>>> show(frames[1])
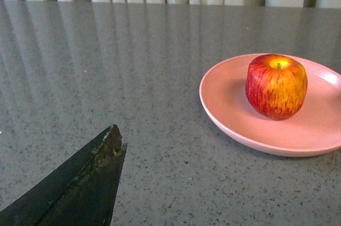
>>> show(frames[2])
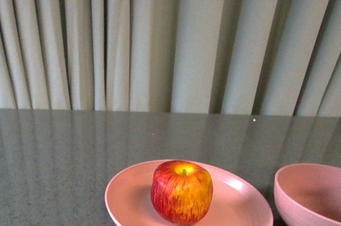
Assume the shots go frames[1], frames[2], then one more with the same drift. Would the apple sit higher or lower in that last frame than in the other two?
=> lower
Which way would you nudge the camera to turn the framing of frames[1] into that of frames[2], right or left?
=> right
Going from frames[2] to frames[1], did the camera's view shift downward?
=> yes
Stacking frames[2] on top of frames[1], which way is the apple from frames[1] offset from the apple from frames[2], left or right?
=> right
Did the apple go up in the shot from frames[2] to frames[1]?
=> yes
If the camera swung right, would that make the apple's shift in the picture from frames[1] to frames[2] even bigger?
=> yes
